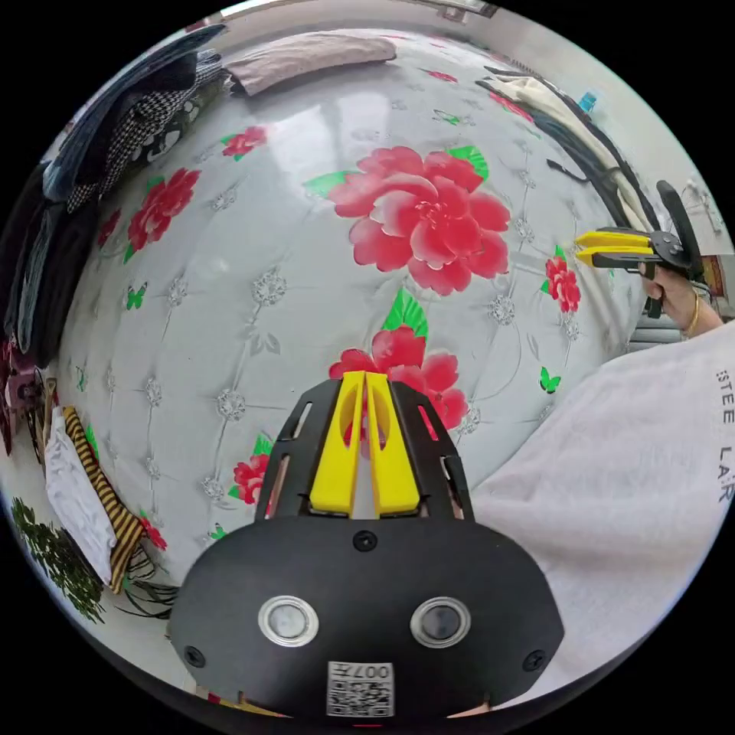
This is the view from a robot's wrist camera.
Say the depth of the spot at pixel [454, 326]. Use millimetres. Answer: ~307mm
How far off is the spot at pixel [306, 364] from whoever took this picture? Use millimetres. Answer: ~301mm
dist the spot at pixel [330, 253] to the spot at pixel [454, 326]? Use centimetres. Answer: ~21.5cm
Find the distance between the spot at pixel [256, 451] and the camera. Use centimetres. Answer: ~31.0cm
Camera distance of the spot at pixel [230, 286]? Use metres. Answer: ~0.280m
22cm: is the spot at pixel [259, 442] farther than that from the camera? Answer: yes
